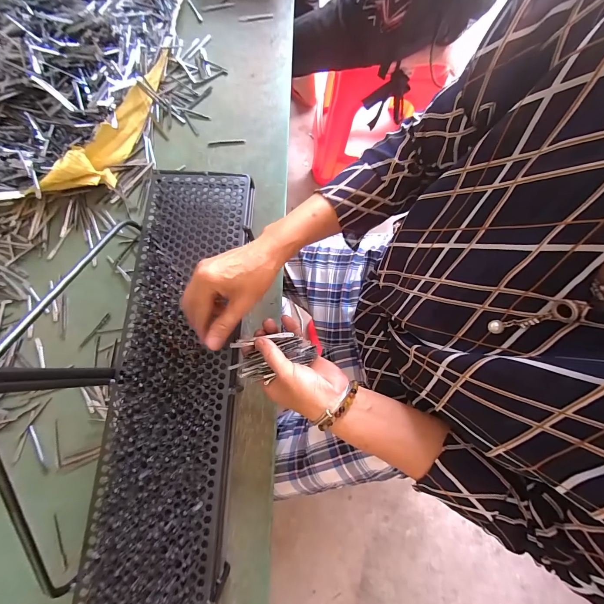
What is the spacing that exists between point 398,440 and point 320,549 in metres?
0.89

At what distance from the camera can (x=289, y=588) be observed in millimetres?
897

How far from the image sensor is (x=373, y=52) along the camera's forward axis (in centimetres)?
70.7

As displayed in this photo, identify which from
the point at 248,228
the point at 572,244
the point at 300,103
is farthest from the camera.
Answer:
the point at 300,103

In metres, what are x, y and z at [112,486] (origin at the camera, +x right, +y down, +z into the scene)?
(-0.209, 0.202, 0.324)

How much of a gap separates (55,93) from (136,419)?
54.3cm

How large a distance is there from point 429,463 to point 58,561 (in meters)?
0.48

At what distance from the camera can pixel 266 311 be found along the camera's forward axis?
0.45 metres

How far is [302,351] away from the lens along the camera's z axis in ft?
1.15

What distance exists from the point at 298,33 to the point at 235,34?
0.636 feet

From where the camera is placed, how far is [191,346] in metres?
0.37

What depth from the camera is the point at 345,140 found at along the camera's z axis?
100.0 cm

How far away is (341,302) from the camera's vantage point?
1.662 feet

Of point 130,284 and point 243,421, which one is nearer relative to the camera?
point 243,421

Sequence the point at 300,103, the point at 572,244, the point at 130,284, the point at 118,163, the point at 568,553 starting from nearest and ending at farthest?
the point at 572,244 → the point at 568,553 → the point at 130,284 → the point at 118,163 → the point at 300,103

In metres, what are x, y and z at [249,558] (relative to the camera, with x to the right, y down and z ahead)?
(-0.067, 0.327, 0.384)

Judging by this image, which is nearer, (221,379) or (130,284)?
(221,379)

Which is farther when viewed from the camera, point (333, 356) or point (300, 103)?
point (300, 103)

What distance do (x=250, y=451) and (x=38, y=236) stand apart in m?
0.49

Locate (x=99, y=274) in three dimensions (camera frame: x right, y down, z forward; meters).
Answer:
(-0.325, -0.045, 0.464)

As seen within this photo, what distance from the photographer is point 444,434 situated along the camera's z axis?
0.987 ft

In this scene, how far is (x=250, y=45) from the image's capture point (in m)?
0.59

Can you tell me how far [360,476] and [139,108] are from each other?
2.405ft
